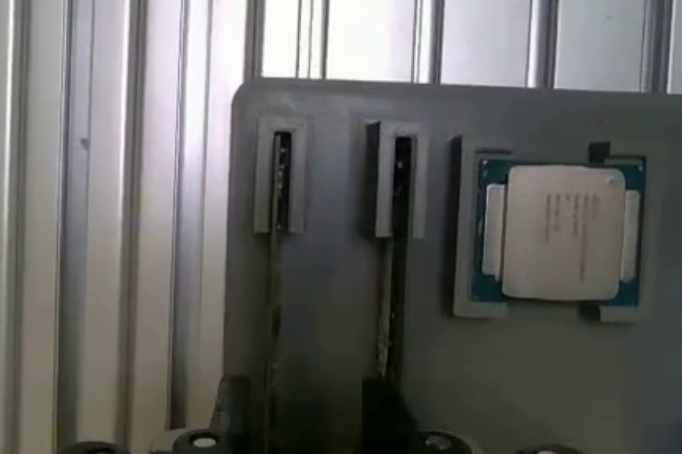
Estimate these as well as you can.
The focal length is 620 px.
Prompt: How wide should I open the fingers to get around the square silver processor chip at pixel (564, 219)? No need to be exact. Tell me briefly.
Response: The square silver processor chip at pixel (564, 219) is roughly 4 cm across.

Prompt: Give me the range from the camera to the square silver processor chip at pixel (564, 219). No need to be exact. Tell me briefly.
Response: The square silver processor chip at pixel (564, 219) is at a depth of 19 cm.

